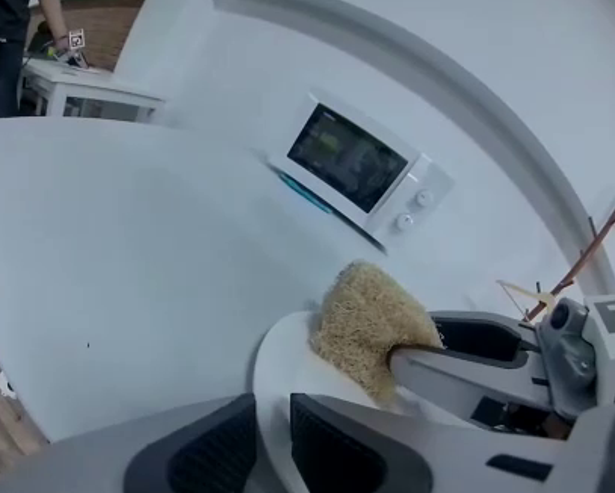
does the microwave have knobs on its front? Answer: yes, it does
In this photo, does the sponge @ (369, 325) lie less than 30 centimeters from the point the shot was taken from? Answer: yes
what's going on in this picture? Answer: robot grippers are working at a white table, one holding a rough tan sponge against a white plate, with a microwave further back and part of a person in the top left corner.
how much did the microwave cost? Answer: can't tell from the photo
